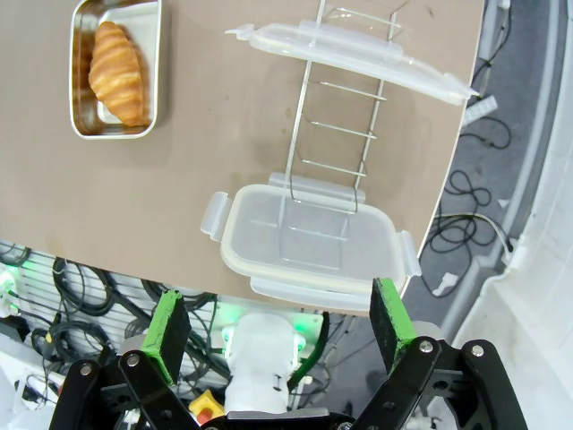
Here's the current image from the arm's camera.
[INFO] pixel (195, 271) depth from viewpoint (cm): 46.4
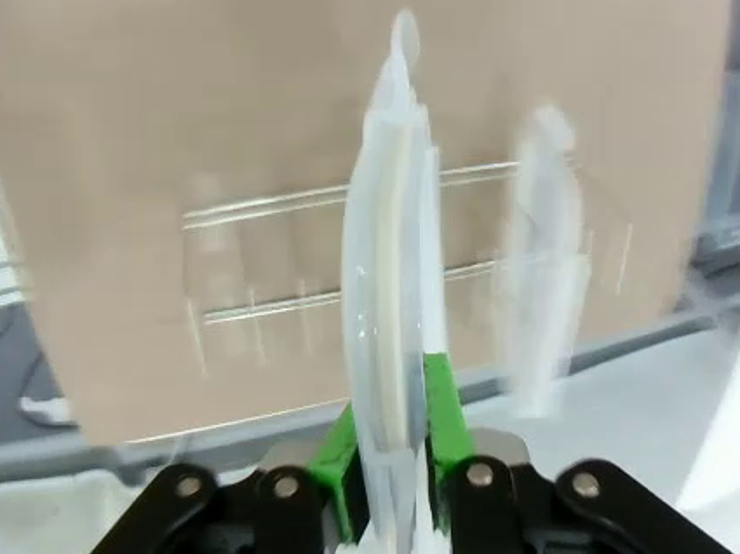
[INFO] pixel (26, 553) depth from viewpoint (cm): 154.4
